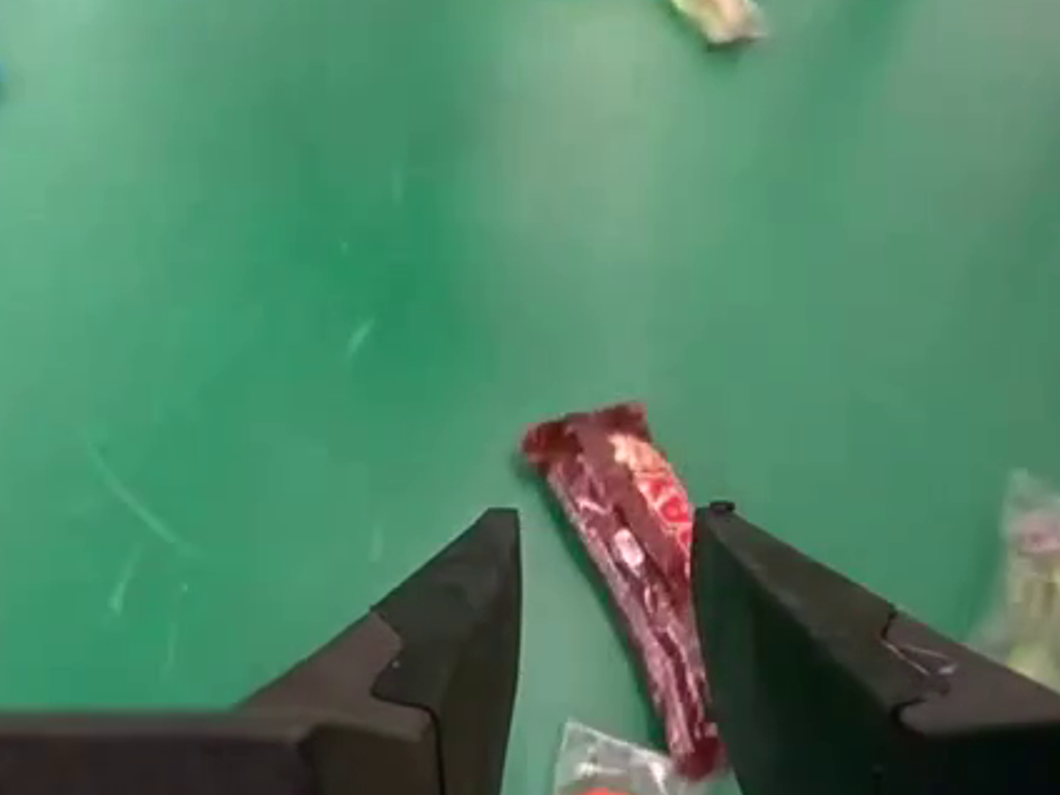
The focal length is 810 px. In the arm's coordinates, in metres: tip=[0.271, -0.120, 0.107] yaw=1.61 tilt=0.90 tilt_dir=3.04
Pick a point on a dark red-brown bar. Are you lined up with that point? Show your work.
Dark red-brown bar: pixel (633, 543)
Going straight down, the gripper lands at: (500, 700)
Gap right in the picture: about 0.031 m
Gap up in the picture: about 0.035 m
Picture right, in the arm's axes = (cos(yaw), sin(yaw)) = (cos(1.61), sin(1.61)) = (-0.039, 0.999)
Picture up, in the arm's axes = (-sin(yaw), cos(yaw)) = (-0.999, -0.039)
Move = gap right * picture right + gap up * picture up = 0.031 * (-0.039, 0.999) + 0.035 * (-0.999, -0.039) = (-0.036, 0.030) m
Target = tip + move = (0.271, -0.120) + (-0.036, 0.030) = (0.235, -0.090) m
Length of the move = sqrt((-0.036)^2 + 0.030^2) = 0.047 m
Lined up (within 0.02 m)? 0.047 >= 0.02, so no
